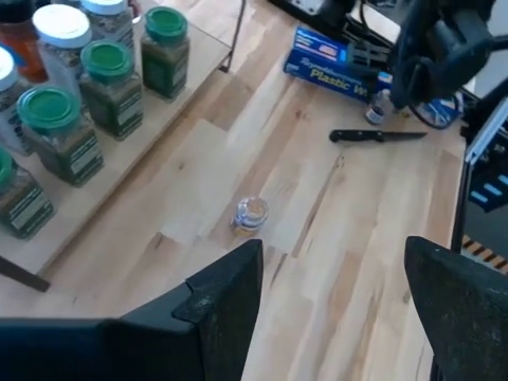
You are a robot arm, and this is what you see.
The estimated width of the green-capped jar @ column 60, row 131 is 5.7 cm.
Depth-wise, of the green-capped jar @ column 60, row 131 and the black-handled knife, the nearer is the green-capped jar.
